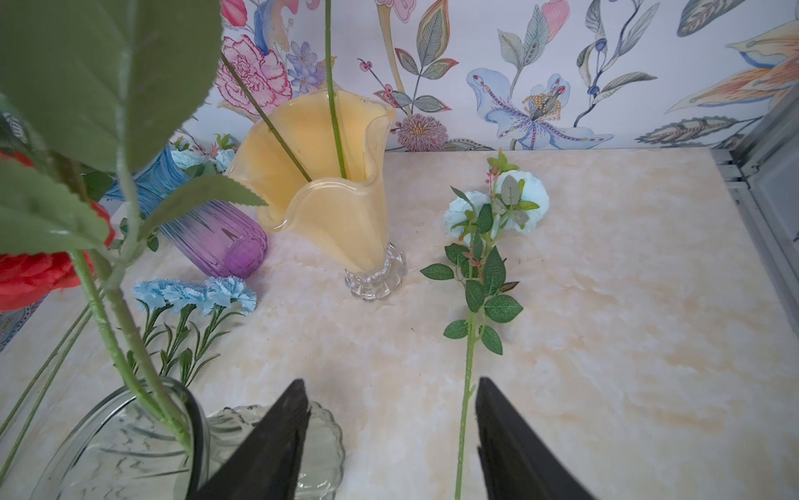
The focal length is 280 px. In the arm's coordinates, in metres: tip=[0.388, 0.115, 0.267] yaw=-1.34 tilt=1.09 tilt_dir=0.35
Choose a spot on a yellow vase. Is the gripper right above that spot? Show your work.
Yellow vase: at (334, 209)
Where the gripper would land: (441, 436)
Offset right in the image: about -0.057 m
Offset up in the image: about 0.128 m
Image right, in the arm's axes = (cos(yaw), sin(yaw)) = (cos(-1.34), sin(-1.34)) = (0.229, -0.973)
Image up, in the arm's axes = (-sin(yaw), cos(yaw)) = (0.973, 0.229)
Move = offset right * image right + offset up * image up = -0.057 * (0.229, -0.973) + 0.128 * (0.973, 0.229) = (0.111, 0.085) m
Target = tip + move = (0.388, 0.115) + (0.111, 0.085) = (0.499, 0.200) m
Distance to move = sqrt(0.111^2 + 0.085^2) = 0.140 m
Lined up (within 0.02 m)? 0.140 >= 0.02, so no
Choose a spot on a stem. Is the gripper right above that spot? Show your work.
Stem: at (339, 151)
Where the gripper would land: (441, 436)
Offset right in the image: about -0.072 m
Offset up in the image: about 0.223 m
Image right, in the arm's axes = (cos(yaw), sin(yaw)) = (cos(-1.34), sin(-1.34)) = (0.229, -0.973)
Image up, in the arm's axes = (-sin(yaw), cos(yaw)) = (0.973, 0.229)
Move = offset right * image right + offset up * image up = -0.072 * (0.229, -0.973) + 0.223 * (0.973, 0.229) = (0.200, 0.121) m
Target = tip + move = (0.388, 0.115) + (0.200, 0.121) = (0.588, 0.236) m
Distance to move = sqrt(0.200^2 + 0.121^2) = 0.234 m
Lined up (within 0.02 m)? 0.234 >= 0.02, so no
